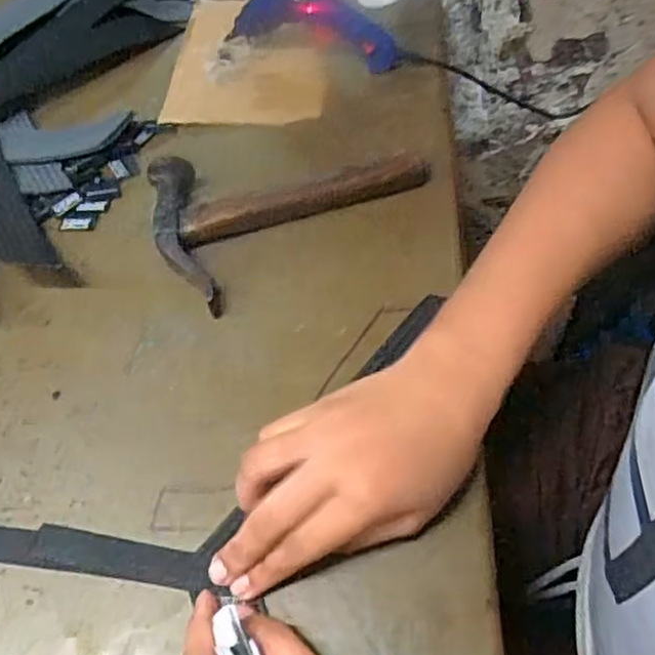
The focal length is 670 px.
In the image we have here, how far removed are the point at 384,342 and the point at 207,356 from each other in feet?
0.347

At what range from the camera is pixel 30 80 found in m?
0.529

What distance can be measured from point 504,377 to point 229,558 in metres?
0.158

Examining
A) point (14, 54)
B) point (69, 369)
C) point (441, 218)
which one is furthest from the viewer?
point (14, 54)

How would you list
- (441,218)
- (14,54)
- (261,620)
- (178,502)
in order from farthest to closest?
(14,54), (441,218), (178,502), (261,620)

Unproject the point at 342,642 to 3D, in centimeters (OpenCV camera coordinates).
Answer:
(0.7, 14.0, 32.4)

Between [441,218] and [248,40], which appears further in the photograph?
[248,40]

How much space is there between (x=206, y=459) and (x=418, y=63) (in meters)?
0.352

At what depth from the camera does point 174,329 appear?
0.416 m

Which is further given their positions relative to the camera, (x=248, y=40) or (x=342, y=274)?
(x=248, y=40)

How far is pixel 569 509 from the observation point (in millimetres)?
482

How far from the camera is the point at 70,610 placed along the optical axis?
0.339m

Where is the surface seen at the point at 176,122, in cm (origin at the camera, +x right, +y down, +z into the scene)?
(-12.0, -16.3, 51.1)

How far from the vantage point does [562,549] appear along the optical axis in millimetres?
471

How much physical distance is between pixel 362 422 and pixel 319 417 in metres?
0.023

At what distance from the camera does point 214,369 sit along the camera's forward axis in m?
0.397

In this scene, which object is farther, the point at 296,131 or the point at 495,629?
the point at 296,131

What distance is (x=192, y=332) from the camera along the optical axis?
415 millimetres

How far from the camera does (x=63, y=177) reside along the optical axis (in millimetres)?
481

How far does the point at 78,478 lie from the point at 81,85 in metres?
0.341

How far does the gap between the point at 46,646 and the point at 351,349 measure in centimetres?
21.1

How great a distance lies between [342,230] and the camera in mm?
456

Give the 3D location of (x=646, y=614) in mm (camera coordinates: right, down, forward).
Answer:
(142, 126, 320)
